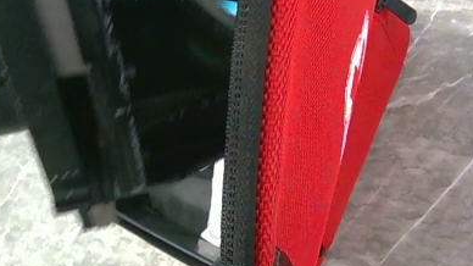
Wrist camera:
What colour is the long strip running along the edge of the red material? The strip is black.
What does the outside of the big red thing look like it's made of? It looks like a coarse woven fabric.
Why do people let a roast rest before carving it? So it keeps its juices
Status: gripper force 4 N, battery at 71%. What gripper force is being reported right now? The reported gripper force is 4 N.
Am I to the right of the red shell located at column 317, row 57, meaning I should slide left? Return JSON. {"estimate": false}
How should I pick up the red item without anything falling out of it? Keep its open side facing up and support it from underneath as you lift.
